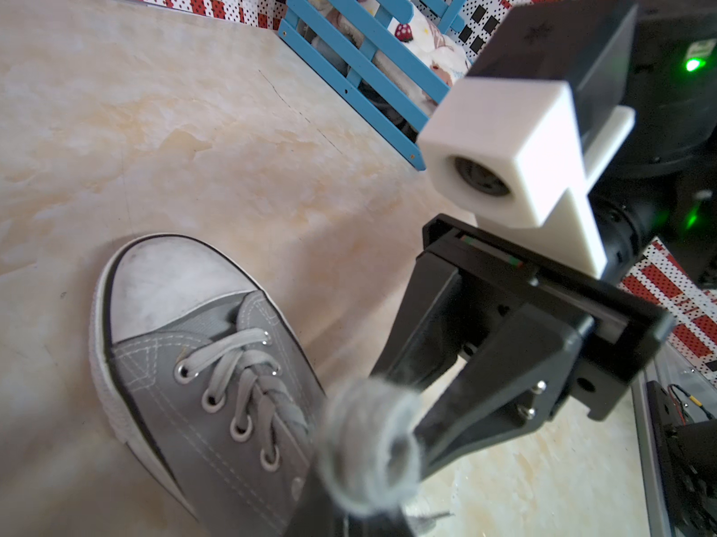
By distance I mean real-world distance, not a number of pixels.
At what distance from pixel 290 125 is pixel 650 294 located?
707 millimetres

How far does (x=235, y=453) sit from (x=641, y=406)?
1.668 ft

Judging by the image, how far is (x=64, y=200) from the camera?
0.170m

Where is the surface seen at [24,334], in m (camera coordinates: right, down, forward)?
(-0.153, 0.029, 0.131)

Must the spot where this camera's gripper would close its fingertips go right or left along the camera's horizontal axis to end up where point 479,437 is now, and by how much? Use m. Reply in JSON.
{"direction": "right", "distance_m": 0.049}

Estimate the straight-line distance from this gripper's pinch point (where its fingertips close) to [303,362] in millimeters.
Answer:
73

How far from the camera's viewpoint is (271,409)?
0.122 meters

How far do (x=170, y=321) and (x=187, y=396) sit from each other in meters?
0.033

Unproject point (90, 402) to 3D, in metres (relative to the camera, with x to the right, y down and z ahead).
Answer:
(-0.122, 0.057, 0.132)

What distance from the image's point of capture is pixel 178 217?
0.204m

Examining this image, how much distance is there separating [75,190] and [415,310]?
213 millimetres

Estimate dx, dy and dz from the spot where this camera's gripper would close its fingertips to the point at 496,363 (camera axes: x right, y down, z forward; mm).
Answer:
(53, -18, 13)

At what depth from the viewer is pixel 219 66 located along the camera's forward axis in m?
0.329

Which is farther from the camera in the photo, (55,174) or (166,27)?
(166,27)

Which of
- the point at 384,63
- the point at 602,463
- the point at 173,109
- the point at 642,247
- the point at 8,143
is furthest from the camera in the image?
the point at 384,63

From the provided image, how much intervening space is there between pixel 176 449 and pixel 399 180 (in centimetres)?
36.2

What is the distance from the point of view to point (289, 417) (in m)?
0.123

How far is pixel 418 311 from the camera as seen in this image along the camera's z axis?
0.129 m

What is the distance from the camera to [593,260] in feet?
0.375

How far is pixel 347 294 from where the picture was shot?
0.815ft

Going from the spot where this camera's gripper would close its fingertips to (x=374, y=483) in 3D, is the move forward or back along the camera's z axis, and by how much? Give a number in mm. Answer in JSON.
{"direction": "back", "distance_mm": 28}

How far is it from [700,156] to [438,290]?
4.53 inches

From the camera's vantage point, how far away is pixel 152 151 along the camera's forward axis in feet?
0.730

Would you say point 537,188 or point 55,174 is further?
point 55,174

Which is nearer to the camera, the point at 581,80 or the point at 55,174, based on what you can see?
the point at 581,80

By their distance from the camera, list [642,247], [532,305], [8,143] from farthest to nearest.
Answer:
[8,143] > [642,247] > [532,305]

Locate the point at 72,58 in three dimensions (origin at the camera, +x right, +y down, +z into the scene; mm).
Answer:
(-229, -158, 229)
